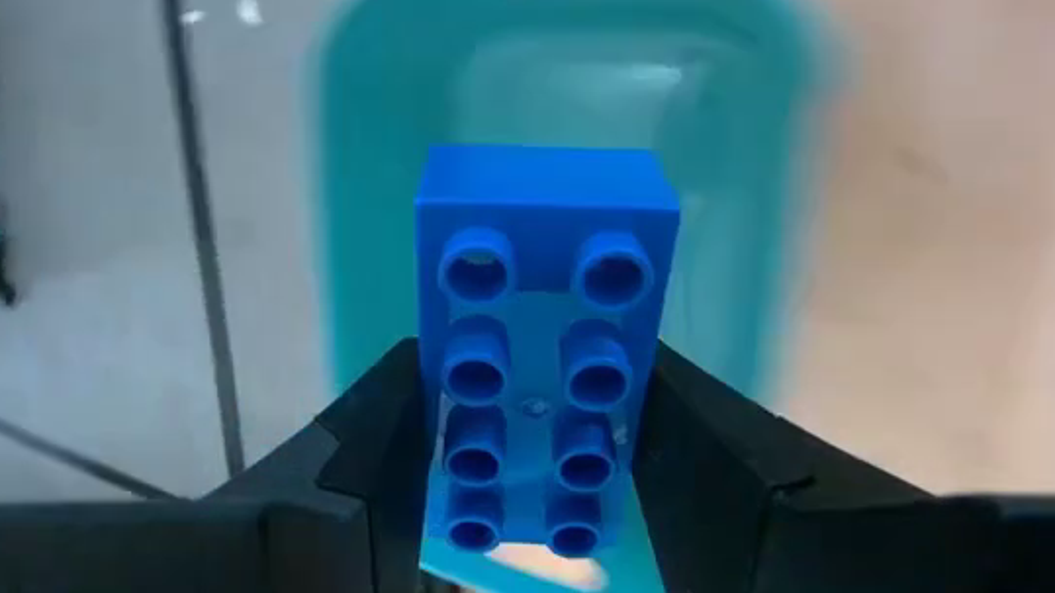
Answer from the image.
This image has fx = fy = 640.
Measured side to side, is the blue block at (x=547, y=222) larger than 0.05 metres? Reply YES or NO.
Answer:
NO
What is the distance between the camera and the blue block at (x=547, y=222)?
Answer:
It's 8 centimetres away.
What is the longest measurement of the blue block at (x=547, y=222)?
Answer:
I'd guess 6 centimetres.
